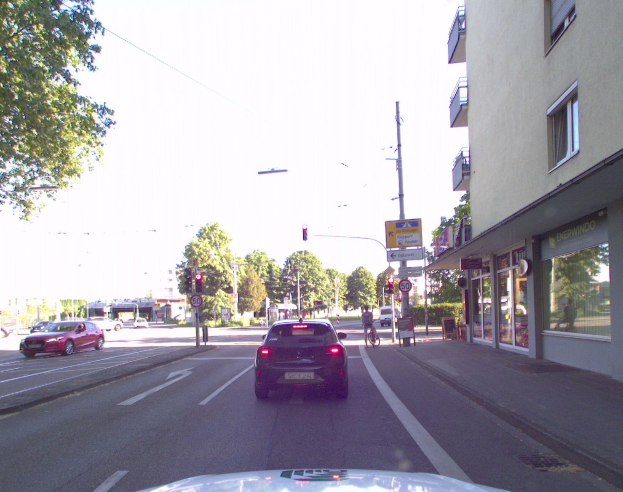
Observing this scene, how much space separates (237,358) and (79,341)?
27.6 ft

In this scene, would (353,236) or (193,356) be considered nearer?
(193,356)

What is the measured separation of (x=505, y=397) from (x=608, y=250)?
11.1 feet

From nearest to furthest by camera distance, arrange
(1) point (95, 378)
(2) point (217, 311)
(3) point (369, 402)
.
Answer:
(3) point (369, 402) < (1) point (95, 378) < (2) point (217, 311)

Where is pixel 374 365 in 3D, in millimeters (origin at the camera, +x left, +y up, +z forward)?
(-1791, -3359, 11238)

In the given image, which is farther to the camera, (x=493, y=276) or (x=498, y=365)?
(x=493, y=276)

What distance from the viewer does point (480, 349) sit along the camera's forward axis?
13.0 m

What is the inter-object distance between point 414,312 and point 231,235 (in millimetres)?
33822

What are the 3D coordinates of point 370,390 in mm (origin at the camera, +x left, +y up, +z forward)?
(-1164, -2790, 7673)

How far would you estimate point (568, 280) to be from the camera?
34.0 feet

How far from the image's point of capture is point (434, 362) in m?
10.8

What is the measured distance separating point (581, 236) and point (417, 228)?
9.13 m

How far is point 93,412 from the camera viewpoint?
20.1 feet

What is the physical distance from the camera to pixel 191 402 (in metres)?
6.72

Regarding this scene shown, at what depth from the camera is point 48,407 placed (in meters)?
6.62

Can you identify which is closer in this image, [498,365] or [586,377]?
[586,377]

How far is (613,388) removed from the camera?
6.38 m

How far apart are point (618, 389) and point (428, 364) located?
4.55m

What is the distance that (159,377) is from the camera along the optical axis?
31.6ft

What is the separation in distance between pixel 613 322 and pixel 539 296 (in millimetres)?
3223

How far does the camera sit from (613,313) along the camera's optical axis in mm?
7308

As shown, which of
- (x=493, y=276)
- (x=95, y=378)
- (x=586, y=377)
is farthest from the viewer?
(x=493, y=276)

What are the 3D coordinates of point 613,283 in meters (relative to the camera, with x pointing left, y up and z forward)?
(-5.40, -0.69, 7.36)
